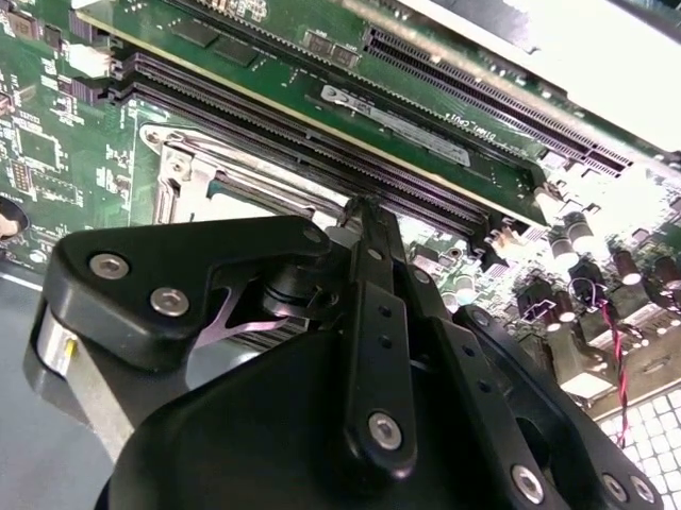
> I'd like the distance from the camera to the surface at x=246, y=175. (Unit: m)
0.160 m
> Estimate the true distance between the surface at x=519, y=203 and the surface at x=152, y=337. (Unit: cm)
10.4 cm
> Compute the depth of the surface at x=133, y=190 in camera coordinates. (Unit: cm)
17.8 cm
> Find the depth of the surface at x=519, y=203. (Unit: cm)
12.3 cm
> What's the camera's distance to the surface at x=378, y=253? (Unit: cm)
12.9 cm
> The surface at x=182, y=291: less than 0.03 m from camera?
no
